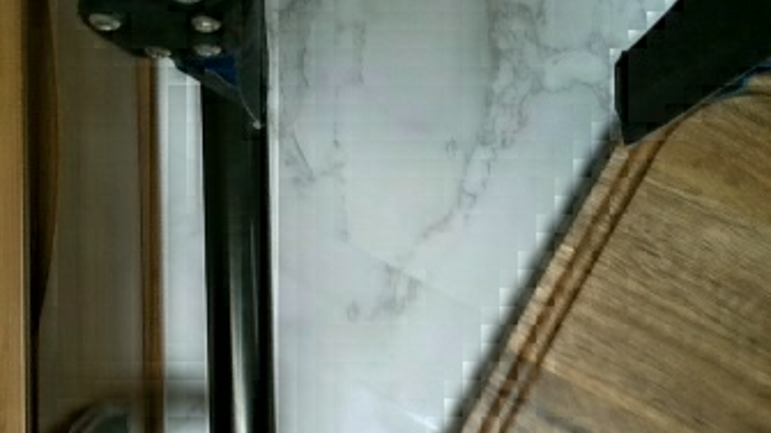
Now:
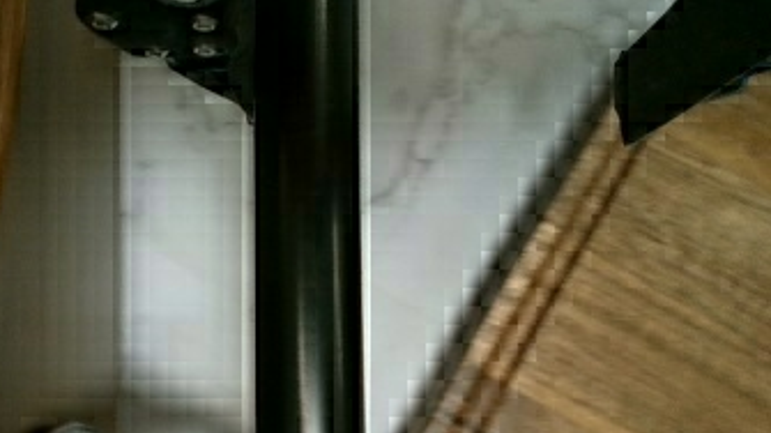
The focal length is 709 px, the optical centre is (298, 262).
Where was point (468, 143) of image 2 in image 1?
[506, 182]
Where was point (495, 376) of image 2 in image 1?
[530, 359]
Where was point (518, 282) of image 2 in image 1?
[545, 289]
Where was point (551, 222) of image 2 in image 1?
[568, 244]
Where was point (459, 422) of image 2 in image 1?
[502, 393]
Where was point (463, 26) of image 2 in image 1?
[500, 90]
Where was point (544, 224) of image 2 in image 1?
[563, 245]
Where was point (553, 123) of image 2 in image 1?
[572, 160]
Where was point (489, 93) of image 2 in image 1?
[521, 141]
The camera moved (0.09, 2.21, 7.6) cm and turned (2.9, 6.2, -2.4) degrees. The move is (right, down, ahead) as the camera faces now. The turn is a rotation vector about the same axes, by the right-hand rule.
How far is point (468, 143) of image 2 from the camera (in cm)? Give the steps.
In image 1: (506, 182)
Lens distortion: small
Without the rotation = (506, 182) rotated by (-2.9, -6.2, 2.4) degrees = (427, 227)
Shift in y = 227 - 143 = 84 px
Pixels from centre = 227 - 262 = -35 px
Depth = (focal length * move down - pixels from centre * move ahead) / shift = (709 * 2.21 - (-35) * 7.6) / 84 = (1566.89 - (-266)) / 84 = 1832.89 / 84 = 21.8 cm
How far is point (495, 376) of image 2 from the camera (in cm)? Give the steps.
In image 1: (530, 359)
Lens distortion: small
Without the rotation = (530, 359) rotated by (-2.9, -6.2, 2.4) degrees = (444, 400)
Shift in x = 444 - 495 = -51 px
Pixels from centre = 444 - 298 = 146 px
Depth = (focal length * move right - pixels from centre * move ahead) / shift = (709 * 0.09 - 146 * 7.6) / (-51) = (63.81 - 1109.6) / (-51) = -1045.79 / (-51) = 20.5 cm
